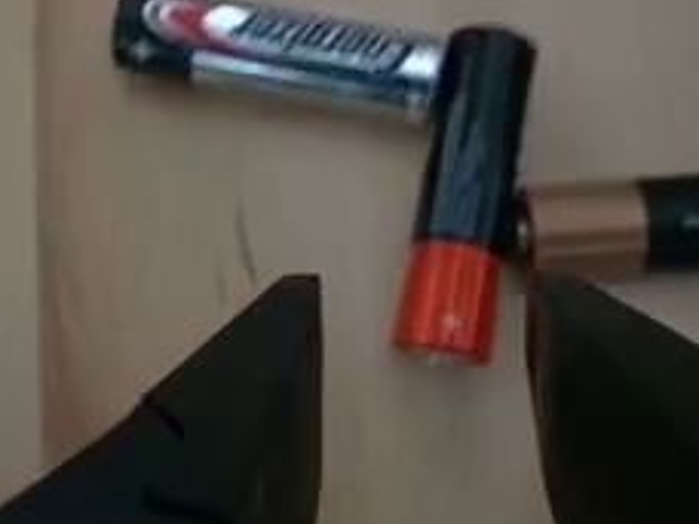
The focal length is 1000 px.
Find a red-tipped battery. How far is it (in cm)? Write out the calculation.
Pixel: (464, 225)
Endpoints: (441, 357), (496, 28)
Size in the image = √((496 − 441)² + (357 − 28)²) = 334 px
Physical size ≈ 4.9 cm
Depth = focal length × physical size ÷ size in the image = 1000 × 4.9 ÷ 334 = 14.7 cm
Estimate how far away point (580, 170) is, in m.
0.154
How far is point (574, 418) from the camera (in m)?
0.089
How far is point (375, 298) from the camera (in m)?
0.148
